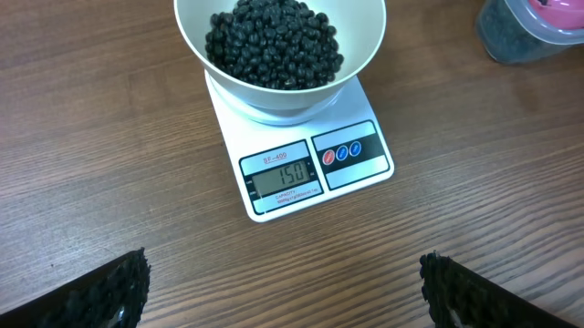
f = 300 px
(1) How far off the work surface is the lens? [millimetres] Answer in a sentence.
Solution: The camera is 289 millimeters above the work surface.
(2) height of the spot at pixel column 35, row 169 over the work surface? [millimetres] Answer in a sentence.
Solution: Measured up from the work surface, the spot at pixel column 35, row 169 is at 0 millimeters.
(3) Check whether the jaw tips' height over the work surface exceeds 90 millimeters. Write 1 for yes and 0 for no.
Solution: 1
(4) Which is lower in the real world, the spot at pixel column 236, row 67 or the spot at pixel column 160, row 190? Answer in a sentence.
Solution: The one that's lower is the spot at pixel column 160, row 190.
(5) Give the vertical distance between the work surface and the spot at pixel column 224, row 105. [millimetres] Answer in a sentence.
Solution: The spot at pixel column 224, row 105 is 24 millimeters above the work surface.
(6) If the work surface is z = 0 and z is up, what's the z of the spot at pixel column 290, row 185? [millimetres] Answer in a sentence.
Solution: The spot at pixel column 290, row 185 is 18 millimeters above the work surface.
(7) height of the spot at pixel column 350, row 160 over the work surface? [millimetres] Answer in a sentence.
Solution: The spot at pixel column 350, row 160 is 19 millimeters above the work surface.
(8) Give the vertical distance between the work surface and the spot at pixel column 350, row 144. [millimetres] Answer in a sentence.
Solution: Relative to the work surface, the height of the spot at pixel column 350, row 144 is 21 millimeters.
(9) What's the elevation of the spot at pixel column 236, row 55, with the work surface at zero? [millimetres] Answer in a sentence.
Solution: Measured up from the work surface, the spot at pixel column 236, row 55 is at 60 millimeters.
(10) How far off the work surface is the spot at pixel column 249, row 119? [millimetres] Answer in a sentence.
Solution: Measured up from the work surface, the spot at pixel column 249, row 119 is at 24 millimeters.
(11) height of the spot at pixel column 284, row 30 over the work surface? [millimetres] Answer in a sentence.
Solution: Relative to the work surface, the height of the spot at pixel column 284, row 30 is 68 millimeters.
